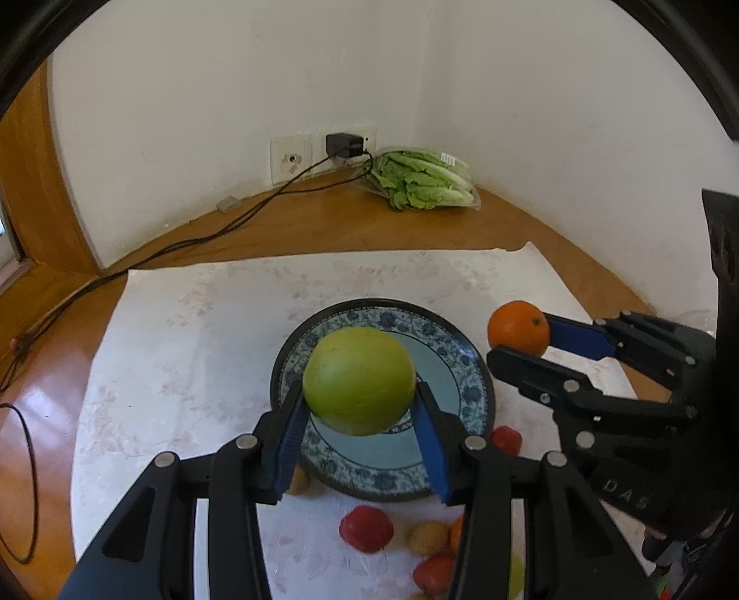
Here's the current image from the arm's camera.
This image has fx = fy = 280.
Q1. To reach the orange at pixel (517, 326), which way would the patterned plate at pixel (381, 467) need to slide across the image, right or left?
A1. right

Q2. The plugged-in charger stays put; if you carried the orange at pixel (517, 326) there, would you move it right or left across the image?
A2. left

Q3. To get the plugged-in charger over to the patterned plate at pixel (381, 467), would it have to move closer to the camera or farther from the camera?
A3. closer

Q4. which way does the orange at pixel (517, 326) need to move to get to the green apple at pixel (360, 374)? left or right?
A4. left

